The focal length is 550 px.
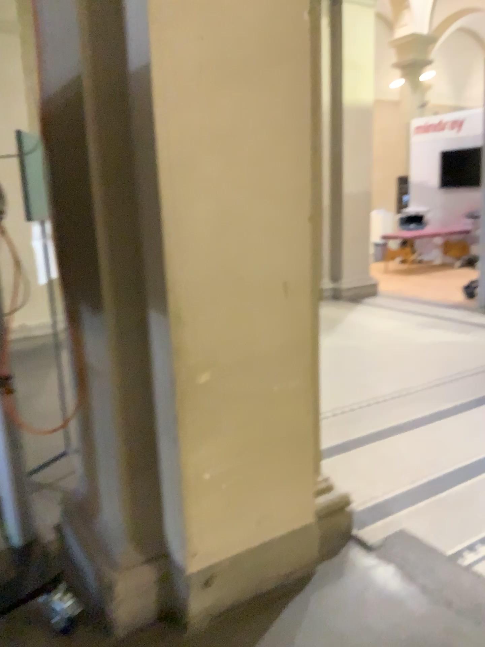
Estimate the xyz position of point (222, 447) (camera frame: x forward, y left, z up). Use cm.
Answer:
(189, 7, -45)

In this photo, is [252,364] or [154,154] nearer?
[154,154]

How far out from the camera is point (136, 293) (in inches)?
71.2

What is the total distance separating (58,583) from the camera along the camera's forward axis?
2033mm

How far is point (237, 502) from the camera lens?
196 cm

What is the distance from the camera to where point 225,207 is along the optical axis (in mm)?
1751

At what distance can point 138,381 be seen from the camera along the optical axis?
74.5 inches

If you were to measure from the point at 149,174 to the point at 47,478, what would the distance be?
4.83 ft

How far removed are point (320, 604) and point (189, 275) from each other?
1.30 meters

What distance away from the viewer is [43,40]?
190 cm

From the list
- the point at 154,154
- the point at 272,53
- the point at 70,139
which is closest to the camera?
the point at 154,154

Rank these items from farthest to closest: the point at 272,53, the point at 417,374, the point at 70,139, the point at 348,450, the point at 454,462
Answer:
the point at 417,374, the point at 348,450, the point at 454,462, the point at 70,139, the point at 272,53

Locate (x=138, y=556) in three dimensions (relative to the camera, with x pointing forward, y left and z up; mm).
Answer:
(1995, 374, -874)

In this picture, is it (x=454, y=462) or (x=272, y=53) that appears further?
(x=454, y=462)

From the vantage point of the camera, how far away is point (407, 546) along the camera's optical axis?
2.29 metres

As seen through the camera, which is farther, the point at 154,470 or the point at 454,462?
the point at 454,462

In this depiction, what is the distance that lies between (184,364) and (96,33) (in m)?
1.05

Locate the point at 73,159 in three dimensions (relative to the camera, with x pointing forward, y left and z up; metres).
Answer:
(1.93, 0.59, 0.55)

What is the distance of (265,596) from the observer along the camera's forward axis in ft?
6.74

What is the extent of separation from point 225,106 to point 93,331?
0.92m

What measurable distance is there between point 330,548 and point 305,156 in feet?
5.15

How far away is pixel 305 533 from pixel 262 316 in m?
0.90

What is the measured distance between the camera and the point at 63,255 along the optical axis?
7.01 feet
